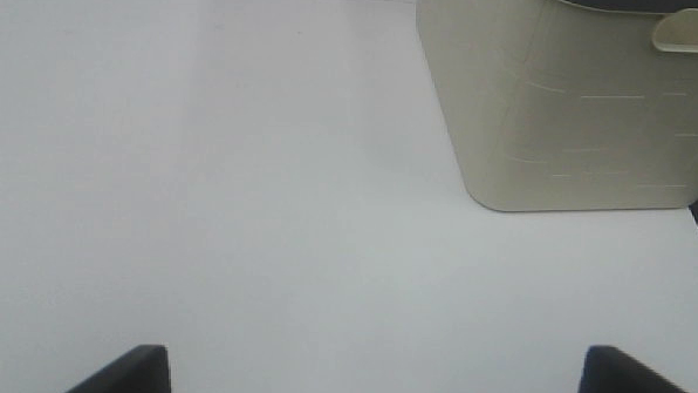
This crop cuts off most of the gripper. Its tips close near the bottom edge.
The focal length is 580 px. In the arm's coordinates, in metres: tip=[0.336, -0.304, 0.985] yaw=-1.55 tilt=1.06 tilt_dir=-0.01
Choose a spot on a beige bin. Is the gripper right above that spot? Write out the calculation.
Beige bin: pixel (561, 104)
Where the gripper would land: below the picture
Offset right in the picture: about 0.133 m
Offset up in the picture: about 0.258 m
Picture right, in the arm's axes = (cos(yaw), sin(yaw)) = (cos(-1.55), sin(-1.55)) = (0.021, -1.000)
Picture up, in the arm's axes = (-sin(yaw), cos(yaw)) = (1.000, 0.021)
Move = offset right * picture right + offset up * picture up = 0.133 * (0.021, -1.000) + 0.258 * (1.000, 0.021) = (0.261, -0.128) m
Goal = tip + move = (0.336, -0.304) + (0.261, -0.128) = (0.597, -0.432) m
Distance to move = sqrt(0.261^2 + (-0.128)^2) = 0.291 m
Lined up (within 0.02 m)? 0.291 >= 0.02, so no
